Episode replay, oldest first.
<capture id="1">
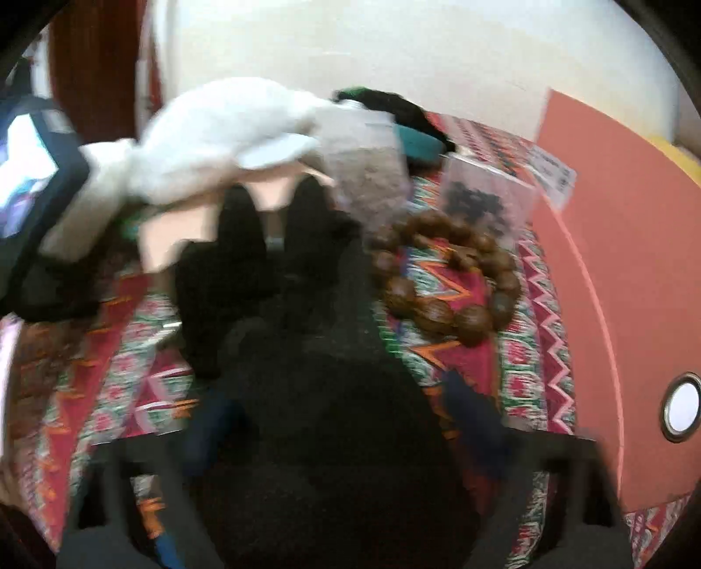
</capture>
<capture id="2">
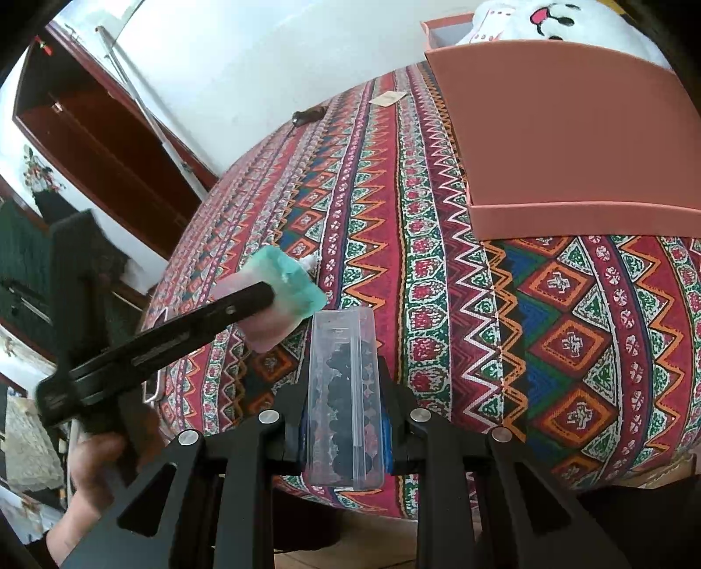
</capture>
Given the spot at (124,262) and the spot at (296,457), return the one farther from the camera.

the spot at (124,262)

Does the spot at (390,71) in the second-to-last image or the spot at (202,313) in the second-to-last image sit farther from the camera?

the spot at (390,71) in the second-to-last image

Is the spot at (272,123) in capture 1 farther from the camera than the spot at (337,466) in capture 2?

yep

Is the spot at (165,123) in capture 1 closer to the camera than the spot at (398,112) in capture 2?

yep

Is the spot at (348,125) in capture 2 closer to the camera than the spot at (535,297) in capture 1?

nope

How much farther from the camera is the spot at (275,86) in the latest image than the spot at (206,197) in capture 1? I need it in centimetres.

51.1 centimetres

